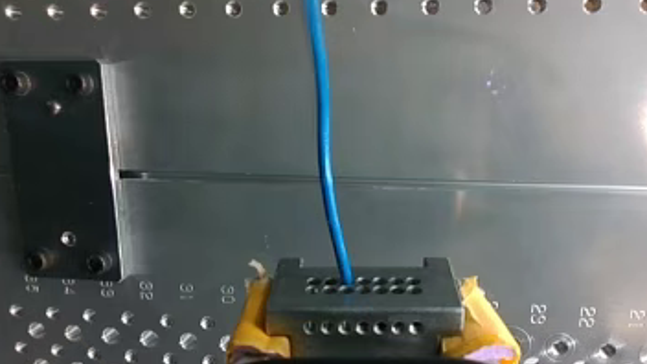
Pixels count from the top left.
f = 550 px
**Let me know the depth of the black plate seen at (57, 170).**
25cm from the camera.

